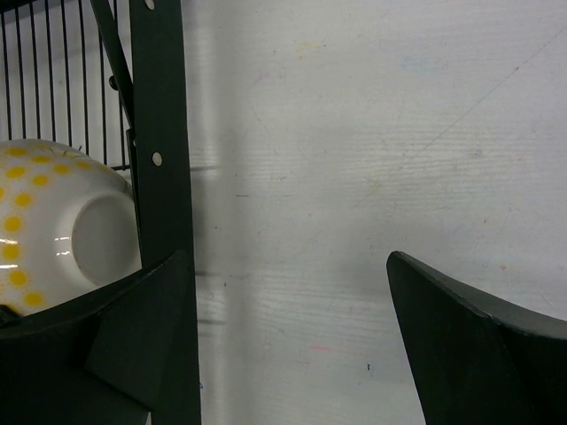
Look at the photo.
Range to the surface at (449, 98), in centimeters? I'd estimate 20.1 cm.
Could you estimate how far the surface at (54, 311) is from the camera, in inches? About 3.3 in from the camera.
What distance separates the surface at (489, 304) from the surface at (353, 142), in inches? Straight line: 5.9 in.
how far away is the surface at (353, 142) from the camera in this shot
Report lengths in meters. That's 0.220 m.
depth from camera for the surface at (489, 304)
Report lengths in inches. It's roughly 3.4 in from the lens.
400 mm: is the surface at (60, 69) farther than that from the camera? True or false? false
